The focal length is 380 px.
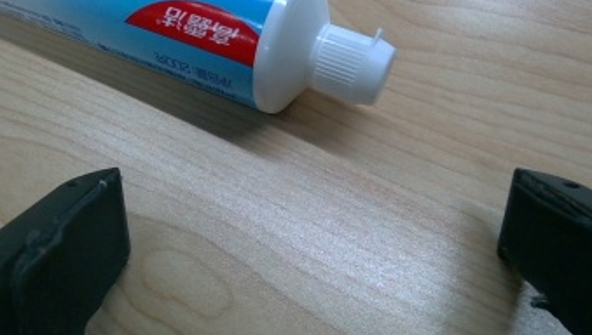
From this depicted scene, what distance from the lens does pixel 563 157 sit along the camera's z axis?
0.369 ft

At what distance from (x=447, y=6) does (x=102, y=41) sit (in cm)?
11.6

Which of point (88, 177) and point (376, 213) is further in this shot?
point (376, 213)

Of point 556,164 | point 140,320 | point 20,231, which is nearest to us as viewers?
point 20,231

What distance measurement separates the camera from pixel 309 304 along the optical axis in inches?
3.65

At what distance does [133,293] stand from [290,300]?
0.039m

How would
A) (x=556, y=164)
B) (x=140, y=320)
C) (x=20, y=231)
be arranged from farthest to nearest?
1. (x=556, y=164)
2. (x=140, y=320)
3. (x=20, y=231)

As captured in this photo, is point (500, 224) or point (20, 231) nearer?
point (20, 231)

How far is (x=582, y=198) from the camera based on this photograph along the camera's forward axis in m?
0.071

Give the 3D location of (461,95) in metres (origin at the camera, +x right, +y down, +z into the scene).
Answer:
(0.052, -0.023, 0.121)

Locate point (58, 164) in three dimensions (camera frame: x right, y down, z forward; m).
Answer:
(-0.068, -0.001, 0.105)

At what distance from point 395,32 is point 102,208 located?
108 mm

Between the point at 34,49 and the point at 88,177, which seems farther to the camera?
the point at 34,49

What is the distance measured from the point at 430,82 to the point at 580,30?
0.060 meters

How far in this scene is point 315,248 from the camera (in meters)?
0.099

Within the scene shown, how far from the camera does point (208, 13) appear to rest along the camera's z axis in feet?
0.288

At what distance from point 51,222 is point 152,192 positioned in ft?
0.146

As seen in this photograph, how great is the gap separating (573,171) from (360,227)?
0.064m

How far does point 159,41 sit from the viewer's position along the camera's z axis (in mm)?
95

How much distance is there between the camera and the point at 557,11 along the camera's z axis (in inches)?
5.43

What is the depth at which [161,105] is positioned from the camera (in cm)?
11.5

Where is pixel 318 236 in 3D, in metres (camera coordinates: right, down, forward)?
(0.006, 0.018, 0.100)

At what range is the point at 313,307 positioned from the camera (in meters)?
0.092
